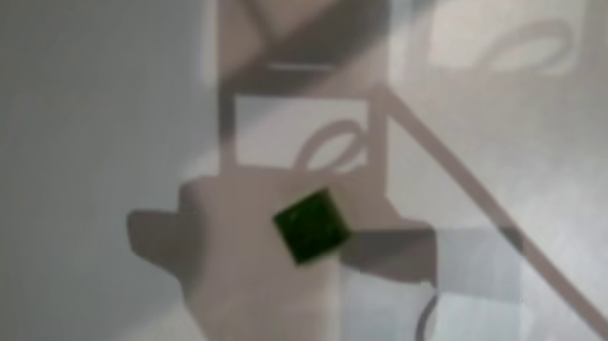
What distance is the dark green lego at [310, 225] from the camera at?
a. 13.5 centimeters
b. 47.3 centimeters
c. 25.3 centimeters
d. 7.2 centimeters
a
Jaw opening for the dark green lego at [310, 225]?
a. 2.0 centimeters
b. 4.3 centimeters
a
